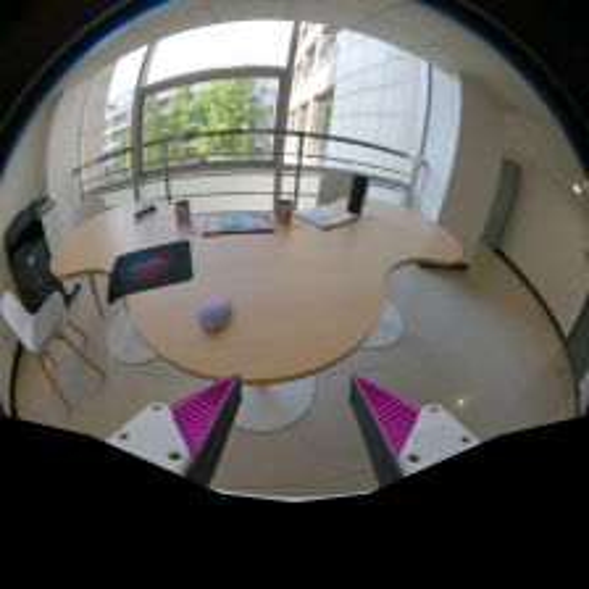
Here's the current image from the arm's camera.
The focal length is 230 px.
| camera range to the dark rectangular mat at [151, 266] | 0.6 meters |
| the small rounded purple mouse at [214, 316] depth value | 0.5 meters |
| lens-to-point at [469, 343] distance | 1.4 meters |
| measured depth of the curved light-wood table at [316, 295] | 0.6 meters |
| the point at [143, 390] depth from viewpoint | 1.0 meters |
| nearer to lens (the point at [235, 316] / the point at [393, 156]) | The point at [235, 316] |
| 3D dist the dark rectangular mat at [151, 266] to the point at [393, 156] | 2.5 meters |
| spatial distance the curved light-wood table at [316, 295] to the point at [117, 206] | 2.7 meters |
